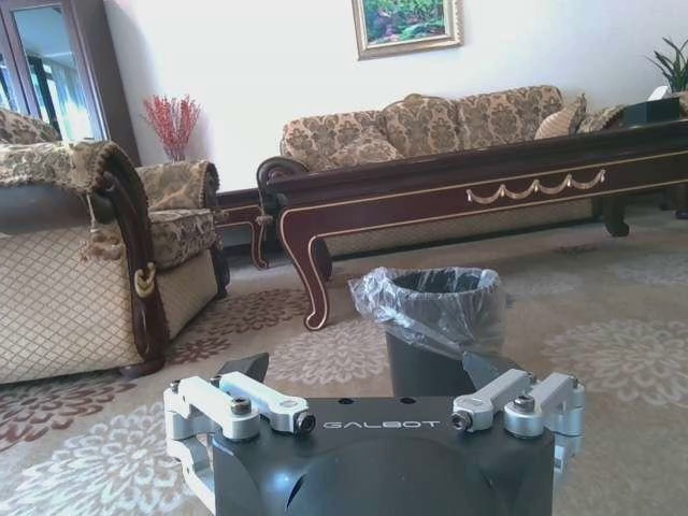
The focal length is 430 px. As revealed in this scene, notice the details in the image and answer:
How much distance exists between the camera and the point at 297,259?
1.377 m

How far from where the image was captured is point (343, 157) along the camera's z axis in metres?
2.884

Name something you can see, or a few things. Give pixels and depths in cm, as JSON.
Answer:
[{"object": "table", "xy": [484, 177], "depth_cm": 135.2}, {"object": "bin", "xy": [435, 324], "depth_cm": 71.7}]

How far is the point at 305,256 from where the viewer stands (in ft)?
4.547

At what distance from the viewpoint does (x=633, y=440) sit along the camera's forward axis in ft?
2.223

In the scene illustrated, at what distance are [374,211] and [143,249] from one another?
71.2 cm

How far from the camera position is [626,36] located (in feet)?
10.663

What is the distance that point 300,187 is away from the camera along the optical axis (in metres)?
1.320

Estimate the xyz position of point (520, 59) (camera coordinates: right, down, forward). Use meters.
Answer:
(1.355, -1.587, 3.266)

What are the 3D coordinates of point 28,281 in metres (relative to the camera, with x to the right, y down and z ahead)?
(-0.854, 0.046, 1.129)

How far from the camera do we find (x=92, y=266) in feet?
3.770

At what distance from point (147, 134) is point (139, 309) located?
8.395 ft

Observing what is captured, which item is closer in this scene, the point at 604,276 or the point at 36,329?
the point at 36,329

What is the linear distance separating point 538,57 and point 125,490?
12.239 ft

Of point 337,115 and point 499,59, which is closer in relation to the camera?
point 337,115

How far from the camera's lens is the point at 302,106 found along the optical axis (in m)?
3.289

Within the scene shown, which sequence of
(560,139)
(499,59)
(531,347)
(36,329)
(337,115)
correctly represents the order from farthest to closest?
1. (499,59)
2. (337,115)
3. (560,139)
4. (36,329)
5. (531,347)

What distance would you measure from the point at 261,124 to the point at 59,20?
4.699ft
